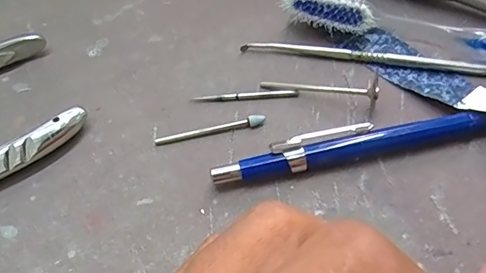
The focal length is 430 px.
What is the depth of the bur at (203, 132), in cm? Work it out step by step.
Edges: (154, 139), (265, 119)
Real size ~ 4.3 cm
Size in pixels = sqrt((265 - 154)**2 + (139 - 119)**2) = 113 px
Depth = focal length * real size / size in pixels = 430 * 4.3 / 113 = 16.4 cm
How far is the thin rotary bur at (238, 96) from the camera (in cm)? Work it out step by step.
Edges: (191, 99), (298, 92)
Real size ~ 4.3 cm
Size in pixels = sqrt((298 - 191)**2 + (99 - 92)**2) = 107 px
Depth = focal length * real size / size in pixels = 430 * 4.3 / 107 = 17.3 cm
